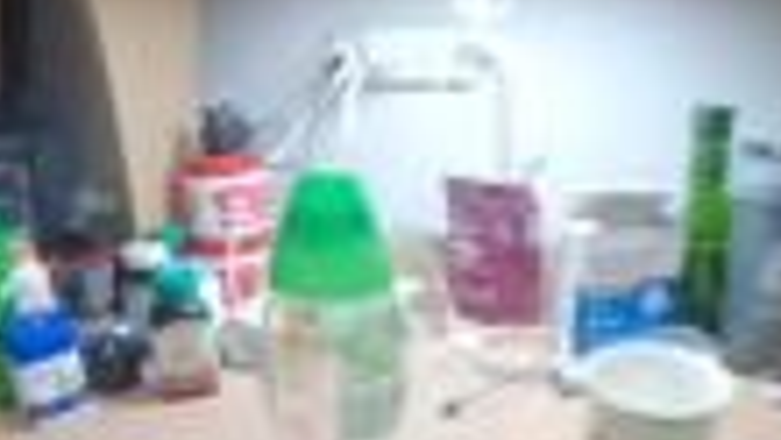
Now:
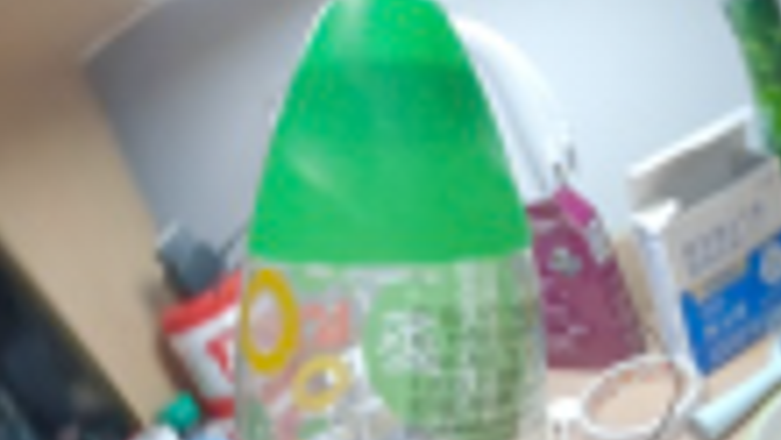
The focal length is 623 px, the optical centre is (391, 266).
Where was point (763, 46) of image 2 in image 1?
[708, 150]
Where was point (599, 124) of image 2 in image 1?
[567, 158]
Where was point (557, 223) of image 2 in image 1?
[509, 204]
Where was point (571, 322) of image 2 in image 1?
[492, 284]
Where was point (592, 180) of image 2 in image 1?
[547, 185]
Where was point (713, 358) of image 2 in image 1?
[585, 344]
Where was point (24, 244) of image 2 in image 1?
[114, 60]
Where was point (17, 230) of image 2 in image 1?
[114, 47]
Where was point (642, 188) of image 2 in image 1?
[578, 204]
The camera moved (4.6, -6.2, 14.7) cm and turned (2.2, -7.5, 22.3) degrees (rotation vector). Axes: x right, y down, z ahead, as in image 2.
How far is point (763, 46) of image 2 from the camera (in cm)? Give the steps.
In image 1: (708, 150)
Lens distortion: too large to triangulate
Estimated depth ≈ 38.4 cm
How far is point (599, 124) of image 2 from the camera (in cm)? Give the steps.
In image 1: (567, 158)
Lens distortion: too large to triangulate
Estimated depth ≈ 62.1 cm
